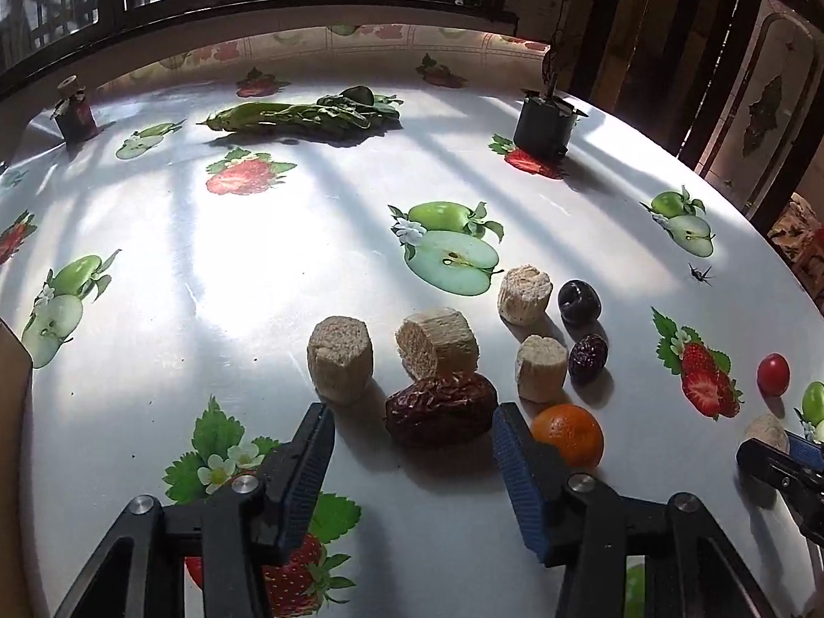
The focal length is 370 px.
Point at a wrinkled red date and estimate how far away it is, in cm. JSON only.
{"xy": [451, 409], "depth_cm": 13.4}
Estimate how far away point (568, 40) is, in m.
1.04
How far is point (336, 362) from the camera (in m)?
0.14
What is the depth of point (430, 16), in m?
0.91
